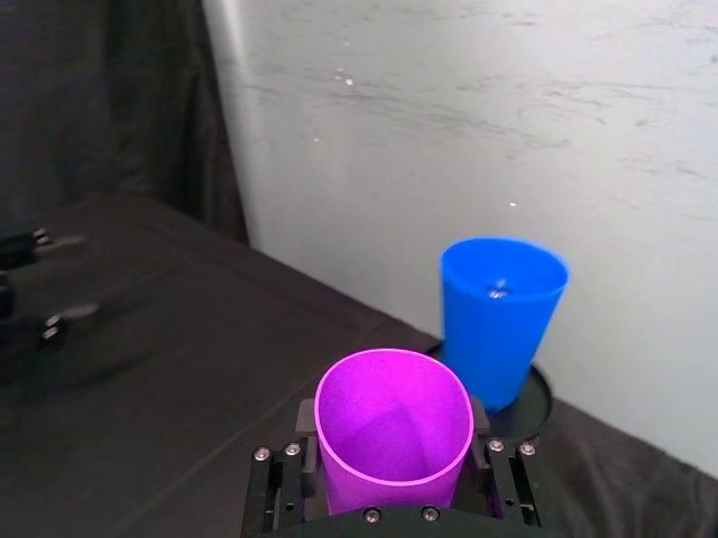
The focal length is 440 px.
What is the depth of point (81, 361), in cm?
41.1
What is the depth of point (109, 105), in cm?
73.7
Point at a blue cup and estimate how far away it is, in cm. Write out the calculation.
Pixel: (502, 317)
Endpoints: (441, 298), (541, 341)
Size in the image = sqrt((541 - 441)**2 + (341 - 298)**2) = 109 px
Actual size ~ 5.3 cm
Distance from the camera = focal length * actual size / size in the image = 440 * 5.3 / 109 = 21.4 cm
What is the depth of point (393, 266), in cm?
86.1
